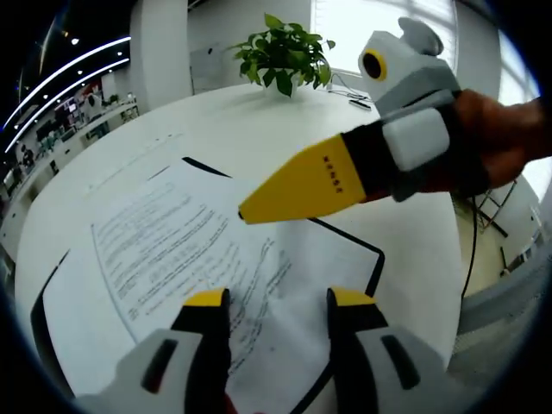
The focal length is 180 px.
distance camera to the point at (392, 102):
0.099 metres
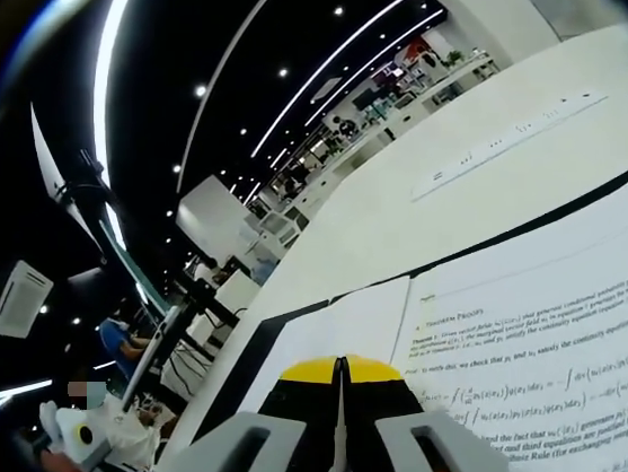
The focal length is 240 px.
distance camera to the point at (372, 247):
0.258 metres
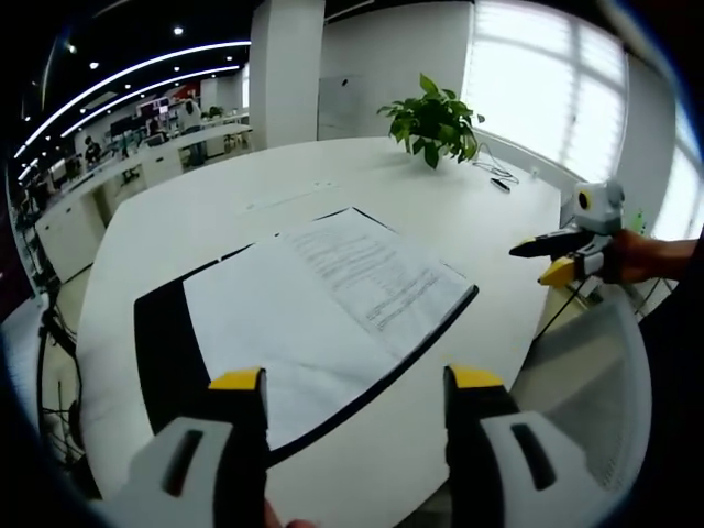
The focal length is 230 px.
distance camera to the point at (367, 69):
2.239 metres
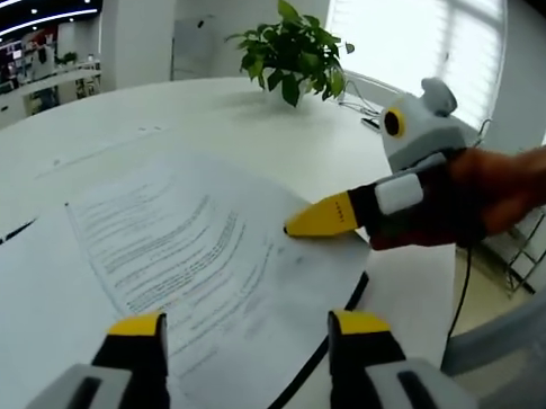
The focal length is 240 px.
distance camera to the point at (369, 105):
1.381 metres
